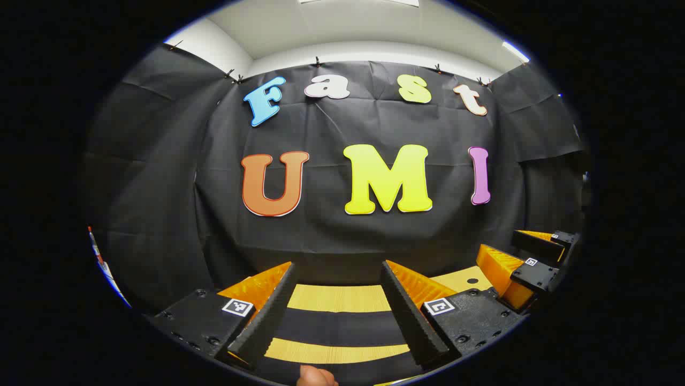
[request] Okay, the spot at (384, 125) versus the light wooden tabletop seen at (337, 297): which one's closer to the camera?
[reply] light wooden tabletop seen at (337, 297)
[request] what depth is the spot at (467, 262) at
Answer in cm. Roughly is fine. Number only.
[reply] 54
[request] Check which of the spot at (261, 94) and the spot at (425, 260) is farther from the camera.
[reply] spot at (261, 94)
[request] the depth at the spot at (334, 113), in cm? Roughly is fine. Number only.
[reply] 63
[request] I need to know which is nearer the camera, the spot at (332, 151) or the spot at (373, 314).
[reply] spot at (373, 314)
[request] The light wooden tabletop seen at (337, 297) and the spot at (261, 94): distance, in cm? Roughly is fine. Number only.
[reply] 112
